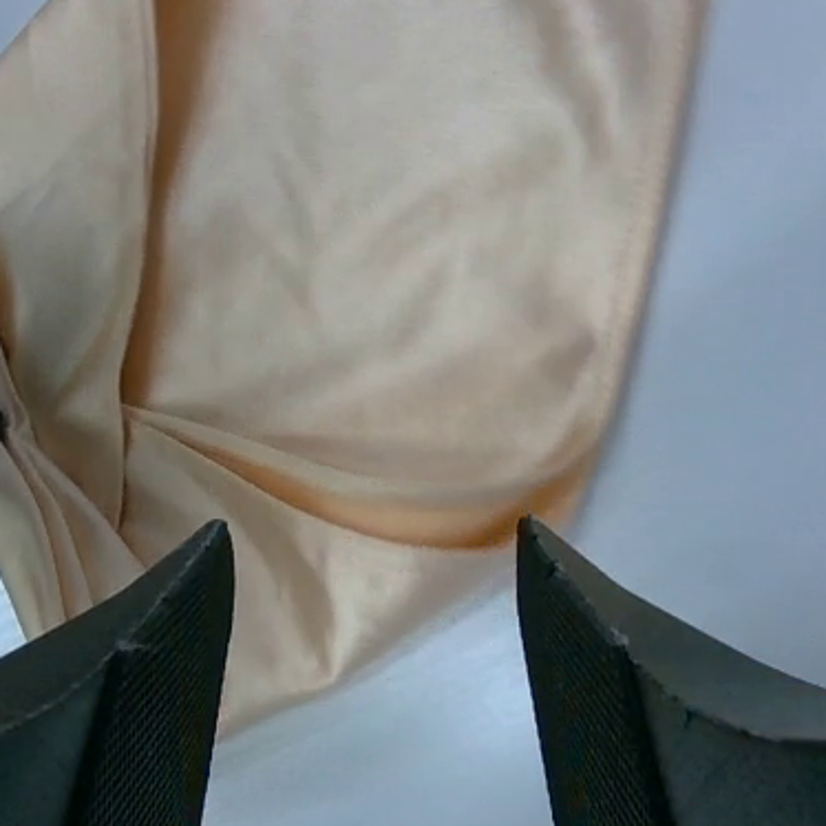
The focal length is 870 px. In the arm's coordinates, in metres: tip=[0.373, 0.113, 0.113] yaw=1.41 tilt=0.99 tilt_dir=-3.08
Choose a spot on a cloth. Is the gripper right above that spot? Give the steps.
Cloth: pixel (281, 233)
Where the gripper would land: (494, 535)
Offset right in the image ≈ -0.065 m
Offset up in the image ≈ 0.095 m
Image right, in the arm's axes = (cos(yaw), sin(yaw)) = (cos(1.41), sin(1.41)) = (0.160, 0.987)
Image up, in the arm's axes = (-sin(yaw), cos(yaw)) = (-0.987, 0.160)
Move = offset right · image right + offset up · image up = -0.065 · (0.160, 0.987) + 0.095 · (-0.987, 0.160) = (-0.104, -0.049) m
Goal = tip + move = (0.373, 0.113) + (-0.104, -0.049) = (0.269, 0.064) m
Length of the move = √((-0.104)² + (-0.049)²) = 0.115 m
Lined up (within 0.02 m)? 0.115 ≥ 0.02, so no
